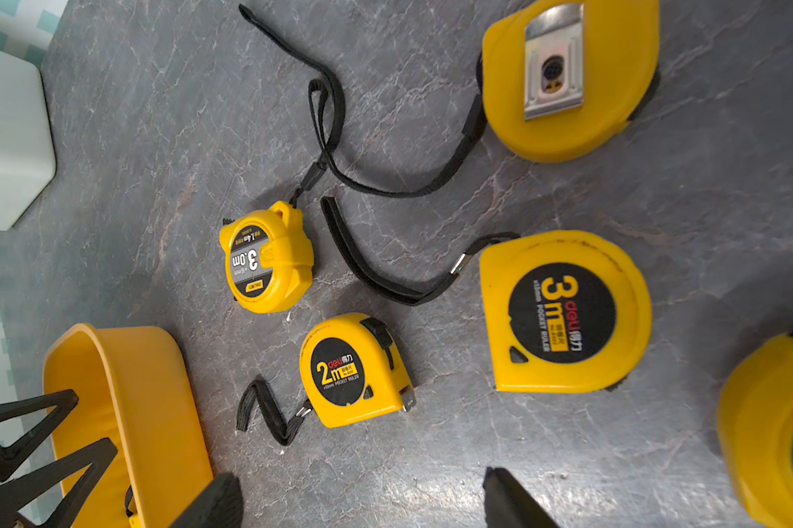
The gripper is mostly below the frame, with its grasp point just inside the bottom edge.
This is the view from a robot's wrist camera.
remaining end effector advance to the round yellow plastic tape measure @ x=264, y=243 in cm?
13.2 cm
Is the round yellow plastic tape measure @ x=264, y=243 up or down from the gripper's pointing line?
up
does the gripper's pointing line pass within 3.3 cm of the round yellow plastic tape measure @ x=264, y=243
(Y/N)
N
